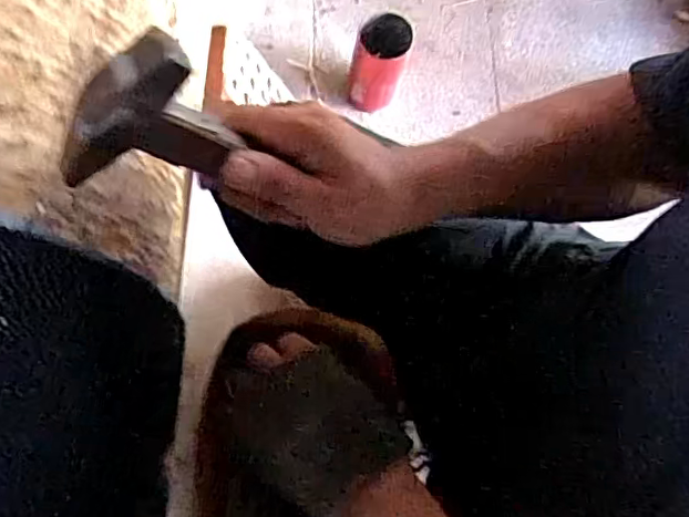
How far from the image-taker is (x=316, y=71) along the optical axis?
1032 mm

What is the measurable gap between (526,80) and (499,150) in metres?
0.730

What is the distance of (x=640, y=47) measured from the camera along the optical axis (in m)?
1.097

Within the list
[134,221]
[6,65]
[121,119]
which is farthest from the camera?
[134,221]

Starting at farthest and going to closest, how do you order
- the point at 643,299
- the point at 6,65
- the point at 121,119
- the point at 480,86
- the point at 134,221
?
the point at 480,86, the point at 643,299, the point at 134,221, the point at 6,65, the point at 121,119

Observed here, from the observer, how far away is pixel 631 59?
43.13 inches

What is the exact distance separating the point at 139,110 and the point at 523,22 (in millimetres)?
1004

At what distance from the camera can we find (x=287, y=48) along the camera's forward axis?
102.3 cm

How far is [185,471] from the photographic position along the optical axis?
0.795 meters

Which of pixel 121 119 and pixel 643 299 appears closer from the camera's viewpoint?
pixel 121 119

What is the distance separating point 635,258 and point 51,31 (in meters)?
0.421

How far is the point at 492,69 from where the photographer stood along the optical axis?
42.37 inches

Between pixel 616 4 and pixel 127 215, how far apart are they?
104.8 cm

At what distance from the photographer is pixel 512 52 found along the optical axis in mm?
1091

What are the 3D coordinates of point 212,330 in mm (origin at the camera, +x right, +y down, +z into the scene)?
(-190, 101, 876)

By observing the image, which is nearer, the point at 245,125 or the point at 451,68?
the point at 245,125

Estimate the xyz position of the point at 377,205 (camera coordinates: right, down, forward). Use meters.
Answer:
(0.017, -0.031, 0.364)

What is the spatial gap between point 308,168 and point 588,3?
3.233ft

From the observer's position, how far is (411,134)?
3.371ft

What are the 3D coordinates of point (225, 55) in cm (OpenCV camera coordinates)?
(-14.7, -25.0, 74.5)

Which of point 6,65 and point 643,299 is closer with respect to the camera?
point 6,65

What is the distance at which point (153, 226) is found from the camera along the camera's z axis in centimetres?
42.1

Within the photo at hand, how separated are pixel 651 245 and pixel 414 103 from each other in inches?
24.28
